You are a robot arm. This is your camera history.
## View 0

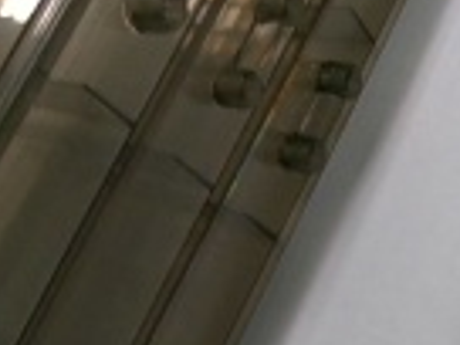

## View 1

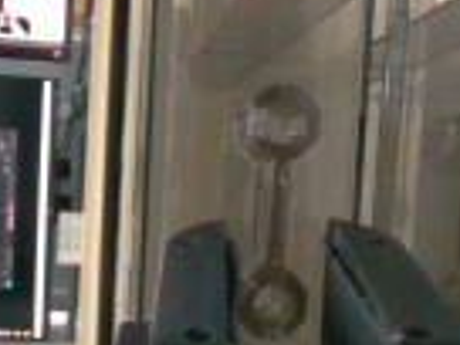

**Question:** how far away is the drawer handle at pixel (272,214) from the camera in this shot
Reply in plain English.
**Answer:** Estimated at 0.099 m.

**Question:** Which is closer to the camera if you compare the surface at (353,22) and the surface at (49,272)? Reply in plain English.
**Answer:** It's the surface at (353,22).

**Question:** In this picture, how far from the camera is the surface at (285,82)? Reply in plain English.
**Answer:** About 0.098 m from the camera.

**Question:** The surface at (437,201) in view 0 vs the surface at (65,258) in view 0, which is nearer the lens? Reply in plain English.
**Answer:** That's the surface at (65,258) in view 0.

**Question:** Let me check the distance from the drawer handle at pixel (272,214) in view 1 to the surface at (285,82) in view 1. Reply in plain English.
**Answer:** Straight line: 0.017 m.

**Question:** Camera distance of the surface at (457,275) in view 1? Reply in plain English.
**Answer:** About 0.100 m.

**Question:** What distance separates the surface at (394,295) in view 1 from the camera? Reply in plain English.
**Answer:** Maybe 0.082 m.

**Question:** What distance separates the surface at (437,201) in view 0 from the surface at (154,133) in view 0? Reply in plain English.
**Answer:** About 0.083 m.

